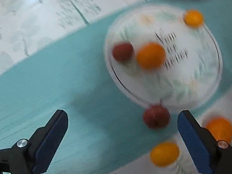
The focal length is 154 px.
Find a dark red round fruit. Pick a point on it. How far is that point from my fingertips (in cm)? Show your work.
Where the fingertips would meet: at (120, 110), depth: about 13.1 cm
Dark red round fruit: at (156, 116), depth: about 17.4 cm
Ahead = object depth - fingertip depth = 17.4 - 13.1 = 4.3 cm
Right of the fingertips: about 4.2 cm
Down from the fingertips: about 2.0 cm
Distance = sqrt(ahead^2 + right^2 + down^2) = sqrt(4.3^2 + 4.2^2 + 2.0^2) = 6.3 cm
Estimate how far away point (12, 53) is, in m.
0.254
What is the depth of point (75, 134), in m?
0.196
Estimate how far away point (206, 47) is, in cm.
24.3
